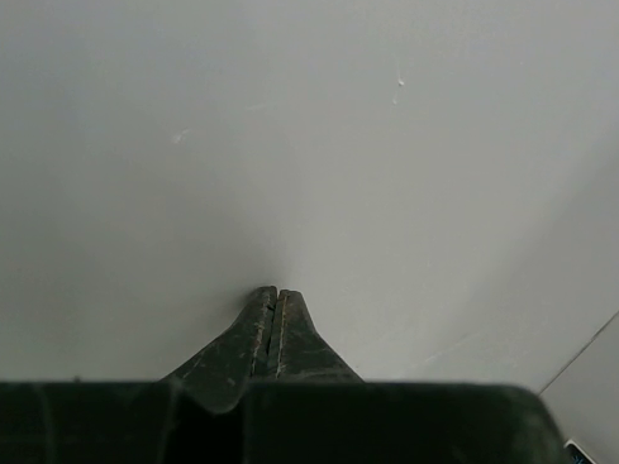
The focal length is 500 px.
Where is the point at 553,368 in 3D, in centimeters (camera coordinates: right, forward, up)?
(27.7, 56.2, -15.5)

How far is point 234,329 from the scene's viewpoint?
4.28 inches

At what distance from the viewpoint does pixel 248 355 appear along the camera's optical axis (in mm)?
92

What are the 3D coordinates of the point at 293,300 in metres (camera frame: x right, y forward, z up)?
(-0.004, 0.132, -0.018)

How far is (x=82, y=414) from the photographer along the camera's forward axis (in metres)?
0.03

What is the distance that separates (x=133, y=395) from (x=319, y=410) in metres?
0.01

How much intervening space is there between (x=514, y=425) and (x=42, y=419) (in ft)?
0.10

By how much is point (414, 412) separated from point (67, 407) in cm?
2.3

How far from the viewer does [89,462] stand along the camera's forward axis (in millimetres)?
31

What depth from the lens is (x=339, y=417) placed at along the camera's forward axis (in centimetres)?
3.3

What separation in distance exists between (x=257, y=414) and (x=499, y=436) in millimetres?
16

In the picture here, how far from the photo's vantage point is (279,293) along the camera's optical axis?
149 mm

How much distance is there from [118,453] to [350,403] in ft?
0.05

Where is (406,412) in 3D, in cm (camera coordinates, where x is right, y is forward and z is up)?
(0.7, 3.3, -1.2)

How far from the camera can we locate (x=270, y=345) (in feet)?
0.33

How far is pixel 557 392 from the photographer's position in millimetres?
608

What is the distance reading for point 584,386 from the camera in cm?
57.5
